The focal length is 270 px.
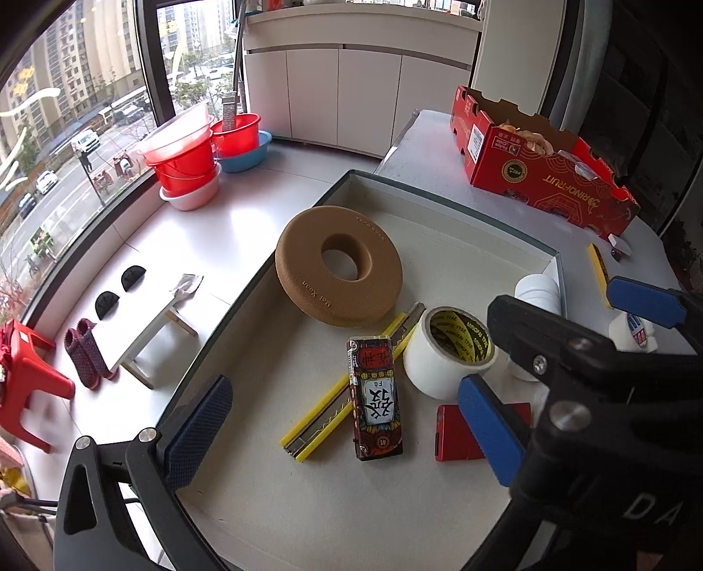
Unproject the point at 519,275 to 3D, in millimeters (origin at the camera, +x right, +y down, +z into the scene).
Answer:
(159, -22, 209)

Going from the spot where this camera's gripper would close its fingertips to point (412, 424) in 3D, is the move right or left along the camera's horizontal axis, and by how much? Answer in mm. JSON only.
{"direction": "right", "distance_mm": 39}

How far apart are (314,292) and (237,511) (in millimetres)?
137

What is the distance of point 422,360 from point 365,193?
0.545ft

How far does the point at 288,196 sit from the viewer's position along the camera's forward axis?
1.109m

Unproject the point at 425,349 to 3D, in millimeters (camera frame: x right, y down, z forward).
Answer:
(39, 24, 124)

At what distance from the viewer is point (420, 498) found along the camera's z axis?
4.64 inches

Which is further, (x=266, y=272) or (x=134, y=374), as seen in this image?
(x=134, y=374)

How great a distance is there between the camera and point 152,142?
0.713 m

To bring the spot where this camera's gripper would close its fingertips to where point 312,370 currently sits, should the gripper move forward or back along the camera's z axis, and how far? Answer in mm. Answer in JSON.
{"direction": "forward", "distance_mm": 28}

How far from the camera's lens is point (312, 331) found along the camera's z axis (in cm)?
17.2

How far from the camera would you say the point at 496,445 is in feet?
0.226

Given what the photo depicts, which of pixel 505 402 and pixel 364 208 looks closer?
pixel 505 402

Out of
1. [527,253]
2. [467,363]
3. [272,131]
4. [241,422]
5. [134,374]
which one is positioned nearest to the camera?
[467,363]

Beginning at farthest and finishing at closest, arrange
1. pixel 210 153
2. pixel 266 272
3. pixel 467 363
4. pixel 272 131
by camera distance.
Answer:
pixel 272 131
pixel 210 153
pixel 266 272
pixel 467 363

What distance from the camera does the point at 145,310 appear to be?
56.8 centimetres

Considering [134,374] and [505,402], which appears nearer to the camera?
[505,402]

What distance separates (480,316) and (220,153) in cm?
141.1

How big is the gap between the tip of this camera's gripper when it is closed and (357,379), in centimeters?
1.0

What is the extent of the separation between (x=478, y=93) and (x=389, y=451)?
55.5 cm

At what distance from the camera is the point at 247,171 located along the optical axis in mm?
1235

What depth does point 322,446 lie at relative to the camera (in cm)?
13.4

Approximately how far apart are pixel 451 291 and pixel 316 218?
11.3cm

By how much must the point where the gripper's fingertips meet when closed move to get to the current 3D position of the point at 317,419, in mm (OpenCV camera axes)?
(-15, 30, 5)

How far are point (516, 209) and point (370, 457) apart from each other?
318 millimetres

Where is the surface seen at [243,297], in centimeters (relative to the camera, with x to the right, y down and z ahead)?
(-5.9, -0.2, 15.0)

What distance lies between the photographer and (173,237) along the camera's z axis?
38.44 inches
